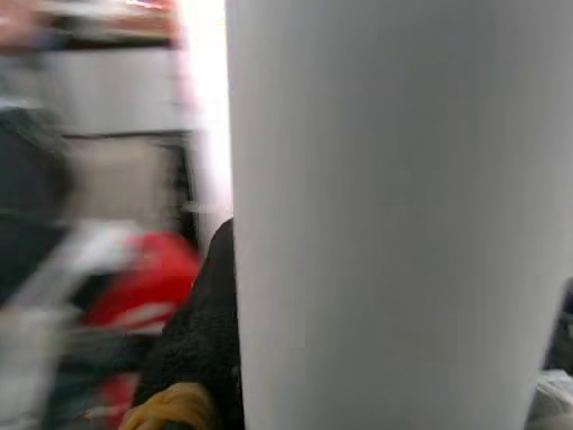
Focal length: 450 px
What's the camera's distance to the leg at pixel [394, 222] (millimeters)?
Roughly 40 mm from the viewpoint.
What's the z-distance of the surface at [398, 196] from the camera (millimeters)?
It's about 39 mm away.
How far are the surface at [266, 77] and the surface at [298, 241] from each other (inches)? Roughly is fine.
Estimated: 1 in.
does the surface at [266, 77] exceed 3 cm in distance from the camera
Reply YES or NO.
YES.
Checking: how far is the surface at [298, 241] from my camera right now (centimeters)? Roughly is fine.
6 cm, roughly.
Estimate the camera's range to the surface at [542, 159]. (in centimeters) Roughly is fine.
I'd say 4 cm.
